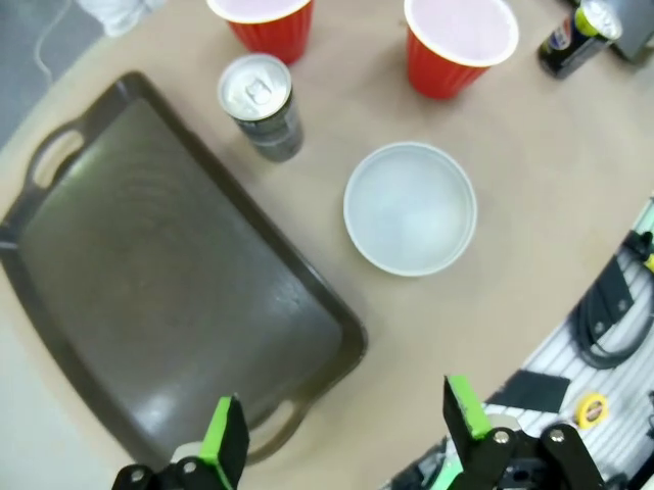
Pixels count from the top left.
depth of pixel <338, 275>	13.9 inches
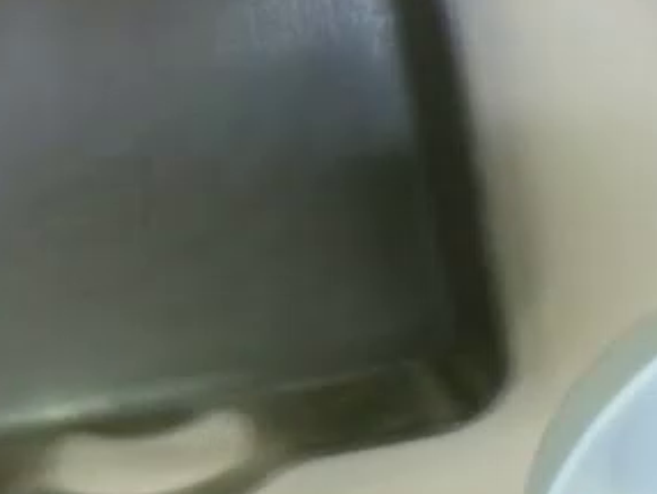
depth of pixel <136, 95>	10.0 inches
